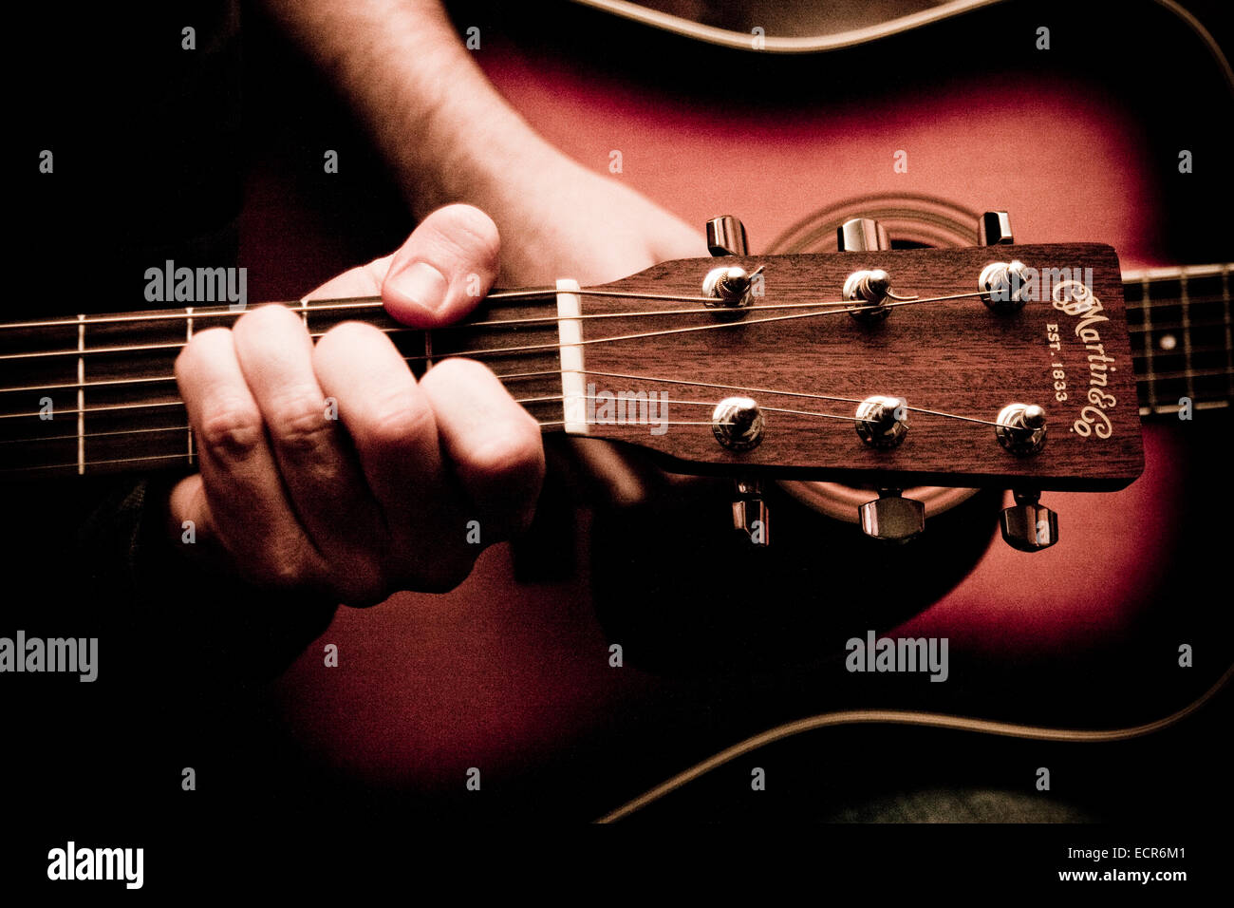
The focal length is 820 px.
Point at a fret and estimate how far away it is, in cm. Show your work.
Pixel: (186, 340)
Opposite edges: (188, 307), (190, 466)
Span in the image = sqrt((190 - 188)^2 + (466 - 307)^2) = 159 px
Real span ≈ 4.7 cm
Distance = focal length * real span / span in the image = 820 * 4.7 / 159 = 24.2 cm
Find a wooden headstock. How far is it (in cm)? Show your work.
Pixel: (870, 362)
Opposite edges: (584, 362), (1131, 372)
Span in the image = sqrt((1131 - 584)^2 + (372 - 362)^2) = 547 px
Real span ≈ 15.7 cm
Distance = focal length * real span / span in the image = 820 * 15.7 / 547 = 23.5 cm
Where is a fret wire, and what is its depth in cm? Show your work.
Pixel: (81, 395)
Opposite edges: (81, 314), (81, 475)
Span in the image = 475 - 314 = 161 px
Real span ≈ 4.8 cm
Distance = focal length * real span / span in the image = 820 * 4.8 / 161 = 24.4 cm
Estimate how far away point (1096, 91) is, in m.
0.321
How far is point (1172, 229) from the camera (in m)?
0.318
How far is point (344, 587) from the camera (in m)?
0.245
